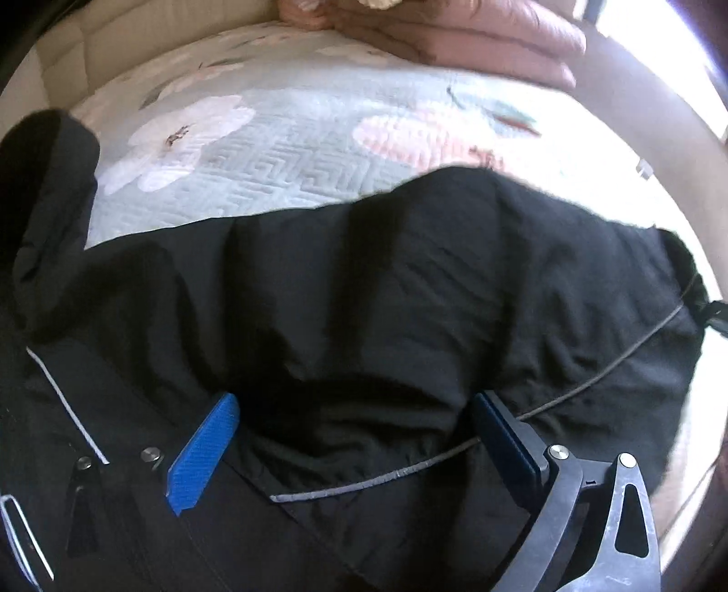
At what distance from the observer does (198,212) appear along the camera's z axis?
157 millimetres

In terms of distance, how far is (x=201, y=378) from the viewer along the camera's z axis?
103 mm

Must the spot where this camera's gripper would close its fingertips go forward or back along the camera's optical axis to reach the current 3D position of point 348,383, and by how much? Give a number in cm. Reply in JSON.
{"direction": "back", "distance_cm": 3.4}

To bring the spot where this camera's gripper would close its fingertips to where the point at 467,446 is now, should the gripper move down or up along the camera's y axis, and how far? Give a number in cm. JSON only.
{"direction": "down", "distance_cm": 2.2}

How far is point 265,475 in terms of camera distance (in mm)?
94

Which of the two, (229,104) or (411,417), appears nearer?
(411,417)

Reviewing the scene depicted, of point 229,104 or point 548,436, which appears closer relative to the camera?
point 548,436

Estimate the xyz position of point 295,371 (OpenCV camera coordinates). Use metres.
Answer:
(-0.023, 0.022, 0.098)

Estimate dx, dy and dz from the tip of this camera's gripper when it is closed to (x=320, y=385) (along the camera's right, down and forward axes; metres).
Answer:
(-0.014, -0.007, -0.033)

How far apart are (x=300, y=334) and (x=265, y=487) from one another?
0.06 meters

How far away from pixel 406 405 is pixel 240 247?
94 millimetres

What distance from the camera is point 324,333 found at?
104 millimetres

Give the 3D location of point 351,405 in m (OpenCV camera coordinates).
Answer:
(-0.003, 0.035, 0.098)

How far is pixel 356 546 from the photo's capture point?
8.1 cm

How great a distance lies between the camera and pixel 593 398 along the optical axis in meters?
0.10

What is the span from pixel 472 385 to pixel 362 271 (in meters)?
0.07

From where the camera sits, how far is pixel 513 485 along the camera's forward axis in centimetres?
6.5

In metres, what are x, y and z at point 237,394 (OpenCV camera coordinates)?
(-0.050, 0.035, 0.104)

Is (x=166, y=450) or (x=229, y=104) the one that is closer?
(x=166, y=450)

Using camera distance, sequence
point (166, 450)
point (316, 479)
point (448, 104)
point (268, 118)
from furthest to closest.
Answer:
point (448, 104), point (268, 118), point (316, 479), point (166, 450)

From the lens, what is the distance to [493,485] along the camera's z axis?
0.305 ft

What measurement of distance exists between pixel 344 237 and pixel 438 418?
0.08 meters

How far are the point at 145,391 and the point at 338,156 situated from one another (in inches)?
7.65

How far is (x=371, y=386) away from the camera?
3.80 inches

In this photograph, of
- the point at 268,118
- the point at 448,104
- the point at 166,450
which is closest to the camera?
the point at 166,450

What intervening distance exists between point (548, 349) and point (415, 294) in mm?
71

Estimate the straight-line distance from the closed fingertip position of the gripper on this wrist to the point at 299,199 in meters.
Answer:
0.12
